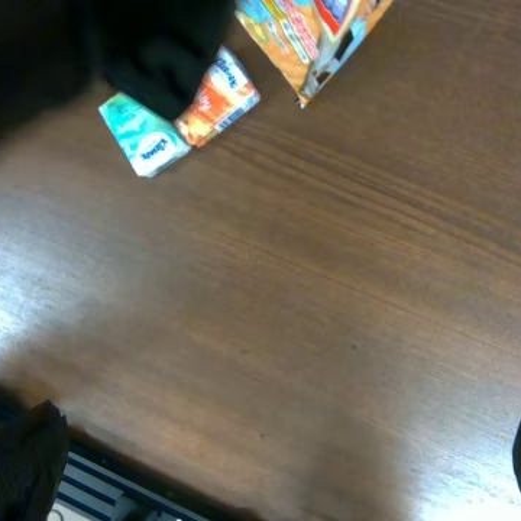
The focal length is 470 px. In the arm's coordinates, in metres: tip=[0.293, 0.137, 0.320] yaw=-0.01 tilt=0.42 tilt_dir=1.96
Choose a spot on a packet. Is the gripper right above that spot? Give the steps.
Packet: pixel (310, 34)
Spot straight below the gripper: (355, 284)
Gap right in the image ≈ -0.036 m
Gap up in the image ≈ 0.208 m
Image right, in the arm's axes = (cos(yaw), sin(yaw)) = (cos(-0.01), sin(-0.01)) = (1.000, -0.010)
Image up, in the arm's axes = (-sin(yaw), cos(yaw)) = (0.010, 1.000)
Move = gap right × image right + gap up × image up = -0.036 × (1.000, -0.010) + 0.208 × (0.010, 1.000) = (-0.034, 0.208) m
Target = tip + move = (0.293, 0.137) + (-0.034, 0.208) = (0.259, 0.345) m
Length of the move = √((-0.034)² + 0.208²) = 0.211 m
Lined up (within 0.02 m)? 0.211 ≥ 0.02, so no
